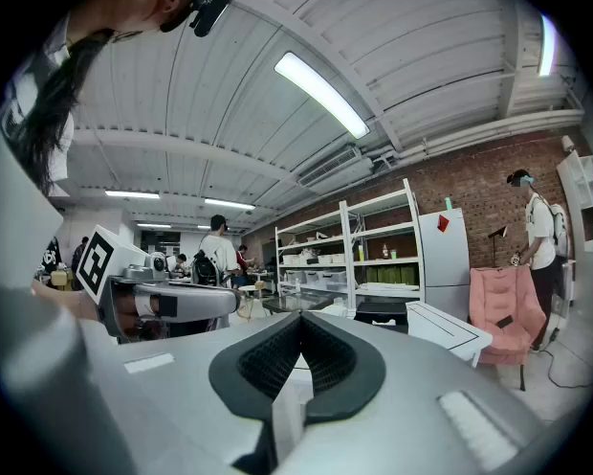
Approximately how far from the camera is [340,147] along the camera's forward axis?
85.54 inches

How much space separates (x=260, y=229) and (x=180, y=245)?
3312 mm

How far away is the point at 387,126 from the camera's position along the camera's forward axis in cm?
146.9

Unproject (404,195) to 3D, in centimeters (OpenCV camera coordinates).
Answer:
(145.0, -56.6, 164.2)

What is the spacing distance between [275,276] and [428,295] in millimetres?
3868

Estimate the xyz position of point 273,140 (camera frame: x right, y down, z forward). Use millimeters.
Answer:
(-363, -1486, 1961)

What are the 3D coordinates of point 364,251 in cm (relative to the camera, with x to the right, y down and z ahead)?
(126.1, 25.6, 250.7)

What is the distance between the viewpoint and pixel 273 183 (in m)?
3.255

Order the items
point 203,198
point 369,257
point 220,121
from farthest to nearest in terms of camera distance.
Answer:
1. point 203,198
2. point 369,257
3. point 220,121

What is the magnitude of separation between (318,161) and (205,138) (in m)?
1.961

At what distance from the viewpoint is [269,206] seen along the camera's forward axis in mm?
4583

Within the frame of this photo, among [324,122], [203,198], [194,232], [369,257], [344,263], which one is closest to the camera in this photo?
[324,122]

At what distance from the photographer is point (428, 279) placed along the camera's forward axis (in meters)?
1.299

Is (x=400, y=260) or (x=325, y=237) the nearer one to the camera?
(x=400, y=260)

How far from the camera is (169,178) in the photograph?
7.724 feet

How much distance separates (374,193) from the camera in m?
2.472

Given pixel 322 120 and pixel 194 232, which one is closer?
pixel 322 120

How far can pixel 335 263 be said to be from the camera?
2.341 metres

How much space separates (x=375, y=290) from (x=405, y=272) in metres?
0.483

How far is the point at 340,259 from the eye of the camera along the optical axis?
2285 mm

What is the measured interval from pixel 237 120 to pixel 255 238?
188.49 inches

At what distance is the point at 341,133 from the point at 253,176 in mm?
1919

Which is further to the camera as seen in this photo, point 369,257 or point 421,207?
point 369,257
